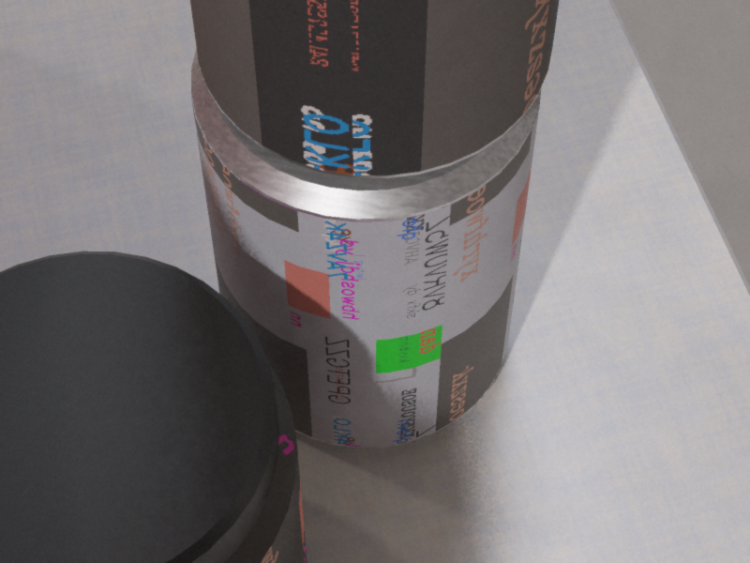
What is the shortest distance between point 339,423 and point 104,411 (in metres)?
0.098

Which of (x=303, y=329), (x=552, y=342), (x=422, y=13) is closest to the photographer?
(x=422, y=13)

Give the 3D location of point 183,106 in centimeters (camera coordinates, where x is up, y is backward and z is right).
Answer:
(5.0, -49.0, -5.5)

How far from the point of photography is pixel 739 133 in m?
1.580

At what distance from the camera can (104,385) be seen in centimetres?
33.2

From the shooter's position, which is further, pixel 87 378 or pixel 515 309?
pixel 515 309

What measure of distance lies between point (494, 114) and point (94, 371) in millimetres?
93

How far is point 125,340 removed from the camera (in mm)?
338

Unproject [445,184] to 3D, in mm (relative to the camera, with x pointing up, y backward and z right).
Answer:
(19, -342, 14)

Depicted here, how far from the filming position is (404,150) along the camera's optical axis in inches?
12.96

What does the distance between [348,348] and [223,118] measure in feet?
0.214

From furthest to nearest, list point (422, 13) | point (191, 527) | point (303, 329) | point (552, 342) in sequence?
point (552, 342), point (303, 329), point (191, 527), point (422, 13)

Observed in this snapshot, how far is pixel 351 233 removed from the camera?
345mm

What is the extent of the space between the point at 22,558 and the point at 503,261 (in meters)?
0.130

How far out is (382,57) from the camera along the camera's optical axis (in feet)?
1.000

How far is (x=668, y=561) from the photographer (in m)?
0.416

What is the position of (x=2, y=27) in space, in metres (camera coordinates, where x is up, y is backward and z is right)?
(0.075, -0.505, -0.110)

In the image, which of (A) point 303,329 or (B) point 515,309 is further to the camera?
(B) point 515,309

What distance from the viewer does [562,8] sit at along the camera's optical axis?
0.509 meters

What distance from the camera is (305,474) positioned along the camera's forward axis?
0.428 meters

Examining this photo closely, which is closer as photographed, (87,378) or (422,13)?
(422,13)

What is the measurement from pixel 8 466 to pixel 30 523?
13mm
